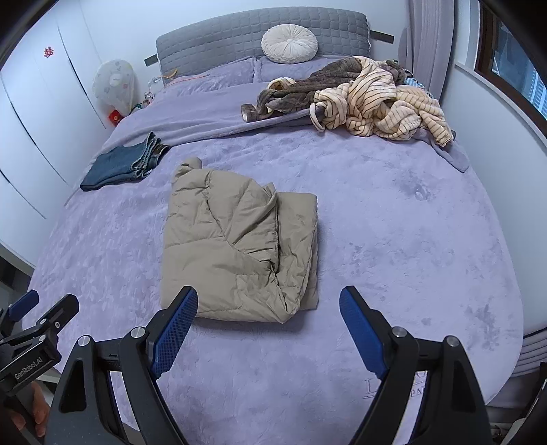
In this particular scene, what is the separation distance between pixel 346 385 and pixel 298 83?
0.796 meters

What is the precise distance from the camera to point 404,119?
51.3cm

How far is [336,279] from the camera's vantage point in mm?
380

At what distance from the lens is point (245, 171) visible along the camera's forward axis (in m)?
0.567

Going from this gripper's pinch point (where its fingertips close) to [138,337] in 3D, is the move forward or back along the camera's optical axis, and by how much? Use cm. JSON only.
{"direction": "back", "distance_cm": 6.1}

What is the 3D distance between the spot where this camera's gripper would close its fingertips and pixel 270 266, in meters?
0.198

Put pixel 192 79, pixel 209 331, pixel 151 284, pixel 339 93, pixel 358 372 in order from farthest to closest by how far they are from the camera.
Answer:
1. pixel 192 79
2. pixel 339 93
3. pixel 151 284
4. pixel 209 331
5. pixel 358 372

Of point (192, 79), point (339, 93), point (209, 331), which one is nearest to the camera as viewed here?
point (209, 331)

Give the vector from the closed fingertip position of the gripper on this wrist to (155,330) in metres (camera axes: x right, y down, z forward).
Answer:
(-0.051, 0.006, -0.054)

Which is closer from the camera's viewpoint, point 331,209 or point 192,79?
point 331,209

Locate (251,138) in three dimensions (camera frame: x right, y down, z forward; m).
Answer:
(-0.058, -0.324, 0.663)

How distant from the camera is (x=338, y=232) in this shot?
432 millimetres

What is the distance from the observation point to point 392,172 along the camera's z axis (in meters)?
0.502

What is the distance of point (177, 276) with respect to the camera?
1.070ft

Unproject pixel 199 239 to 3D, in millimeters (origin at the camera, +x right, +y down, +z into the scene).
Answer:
(-120, 11, 350)

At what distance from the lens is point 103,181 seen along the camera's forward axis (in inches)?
25.05

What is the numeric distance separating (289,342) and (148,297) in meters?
0.319

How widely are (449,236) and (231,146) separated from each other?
69.3 centimetres

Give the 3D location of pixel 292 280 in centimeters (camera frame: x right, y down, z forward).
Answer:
(3.7, 7.2, 31.3)

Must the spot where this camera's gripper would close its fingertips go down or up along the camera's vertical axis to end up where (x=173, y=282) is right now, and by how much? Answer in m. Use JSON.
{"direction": "down", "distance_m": 0.046}

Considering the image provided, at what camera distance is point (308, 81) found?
21.36 inches

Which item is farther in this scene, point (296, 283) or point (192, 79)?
point (192, 79)

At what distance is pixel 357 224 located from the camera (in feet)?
1.426

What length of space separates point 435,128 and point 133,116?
1521 mm

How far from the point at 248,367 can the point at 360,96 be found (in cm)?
77.1

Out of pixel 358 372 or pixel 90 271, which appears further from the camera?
pixel 90 271

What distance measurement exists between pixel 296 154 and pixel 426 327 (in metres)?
0.553
